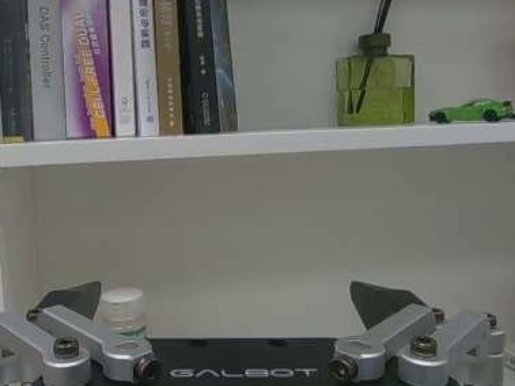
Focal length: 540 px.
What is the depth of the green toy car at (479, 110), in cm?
52.0
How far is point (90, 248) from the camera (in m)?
0.68
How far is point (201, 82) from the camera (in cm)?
49.2
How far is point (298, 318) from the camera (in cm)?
73.5
